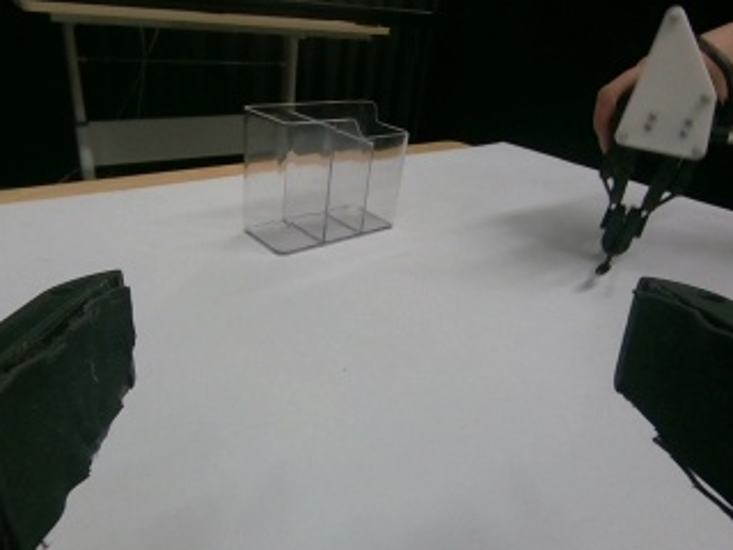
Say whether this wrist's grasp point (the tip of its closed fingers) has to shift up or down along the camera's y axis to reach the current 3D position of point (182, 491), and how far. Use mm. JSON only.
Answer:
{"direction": "down", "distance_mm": 79}

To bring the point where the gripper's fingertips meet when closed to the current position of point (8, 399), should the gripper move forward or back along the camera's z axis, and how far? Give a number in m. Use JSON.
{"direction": "back", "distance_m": 0.059}

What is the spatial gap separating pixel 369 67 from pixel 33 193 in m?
2.371

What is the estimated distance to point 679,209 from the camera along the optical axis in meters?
0.622

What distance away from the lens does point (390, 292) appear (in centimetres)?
35.7

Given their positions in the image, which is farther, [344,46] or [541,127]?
[344,46]

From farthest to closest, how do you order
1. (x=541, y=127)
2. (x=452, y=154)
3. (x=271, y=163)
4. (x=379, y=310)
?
(x=541, y=127) → (x=452, y=154) → (x=271, y=163) → (x=379, y=310)

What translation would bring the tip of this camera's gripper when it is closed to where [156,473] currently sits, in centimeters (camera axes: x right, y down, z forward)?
(-8.8, 7.5, 8.5)

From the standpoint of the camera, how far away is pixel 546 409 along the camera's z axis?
0.270 m

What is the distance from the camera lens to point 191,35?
187.5cm

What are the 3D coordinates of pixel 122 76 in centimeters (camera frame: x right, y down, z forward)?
(-93.3, -75.8, 182.6)

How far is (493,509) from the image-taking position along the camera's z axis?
0.209 metres

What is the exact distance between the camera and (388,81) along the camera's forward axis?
106.40 inches

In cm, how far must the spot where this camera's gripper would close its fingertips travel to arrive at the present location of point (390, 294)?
24.1

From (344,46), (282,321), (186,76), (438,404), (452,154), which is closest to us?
(438,404)

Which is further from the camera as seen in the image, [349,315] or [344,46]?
[344,46]

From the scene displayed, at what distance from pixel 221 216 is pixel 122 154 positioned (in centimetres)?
148.5

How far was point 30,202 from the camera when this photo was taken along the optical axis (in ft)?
1.365

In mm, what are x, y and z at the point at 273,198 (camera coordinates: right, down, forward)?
(-70, -58, 372)

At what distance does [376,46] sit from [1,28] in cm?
164.4

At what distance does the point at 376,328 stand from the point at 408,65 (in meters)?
2.668

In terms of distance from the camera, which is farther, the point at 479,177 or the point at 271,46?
the point at 271,46

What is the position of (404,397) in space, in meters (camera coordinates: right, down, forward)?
(0.019, 0.064, 0.262)

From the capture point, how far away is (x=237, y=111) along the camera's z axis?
2150mm

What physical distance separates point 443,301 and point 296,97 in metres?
2.301

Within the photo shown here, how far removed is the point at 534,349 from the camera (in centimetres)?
31.7

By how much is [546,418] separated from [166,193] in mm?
387
